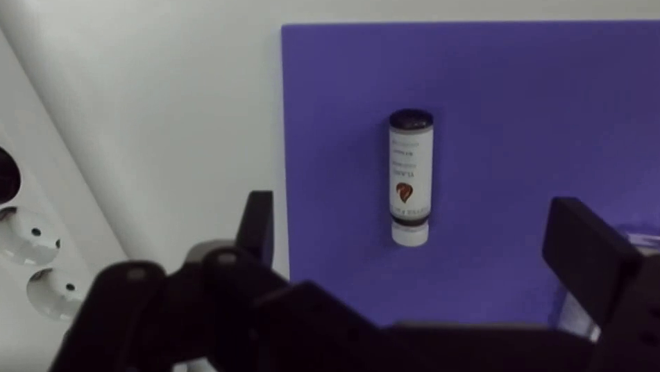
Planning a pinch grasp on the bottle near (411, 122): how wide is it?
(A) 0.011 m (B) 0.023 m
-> (B)
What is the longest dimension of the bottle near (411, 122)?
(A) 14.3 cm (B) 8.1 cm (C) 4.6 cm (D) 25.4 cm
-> (B)
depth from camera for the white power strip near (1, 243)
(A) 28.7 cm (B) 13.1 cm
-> (A)
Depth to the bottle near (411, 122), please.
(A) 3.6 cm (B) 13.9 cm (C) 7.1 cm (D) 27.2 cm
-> (D)
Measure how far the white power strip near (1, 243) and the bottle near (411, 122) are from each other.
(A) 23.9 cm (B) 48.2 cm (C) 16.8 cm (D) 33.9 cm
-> (A)
